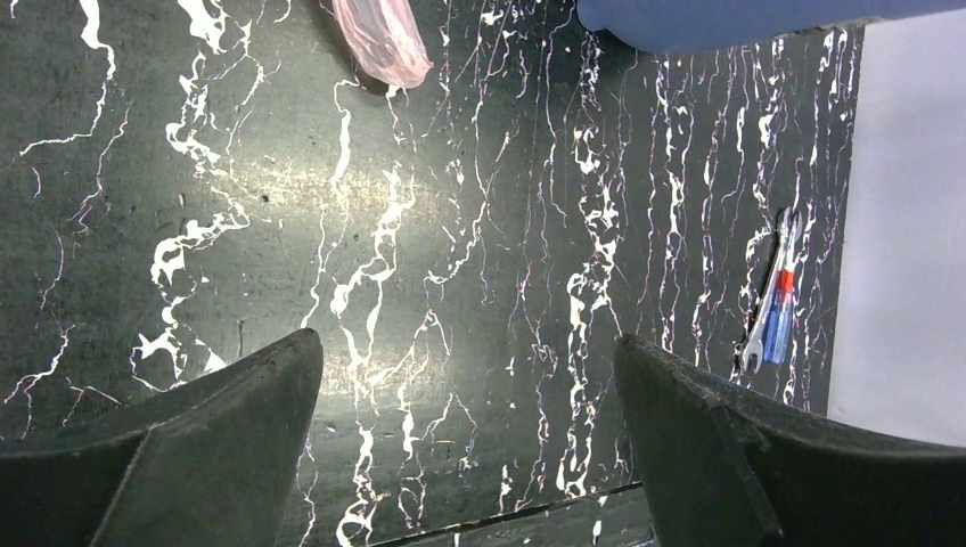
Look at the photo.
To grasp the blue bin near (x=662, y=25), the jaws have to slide right.
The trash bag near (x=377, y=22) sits 32.8 cm from the camera.
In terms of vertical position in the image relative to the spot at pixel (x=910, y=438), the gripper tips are further up.
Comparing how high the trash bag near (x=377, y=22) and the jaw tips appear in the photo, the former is higher.
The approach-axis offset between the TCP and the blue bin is 32.6 cm.
